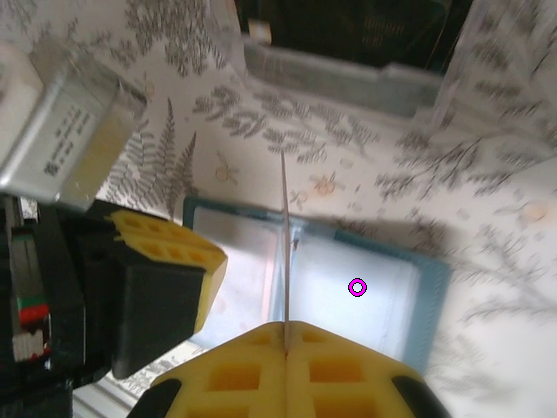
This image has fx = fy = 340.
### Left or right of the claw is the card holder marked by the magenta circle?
Going by the photo, right.

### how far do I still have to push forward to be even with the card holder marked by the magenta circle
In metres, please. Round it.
I'd say 0.07 m.

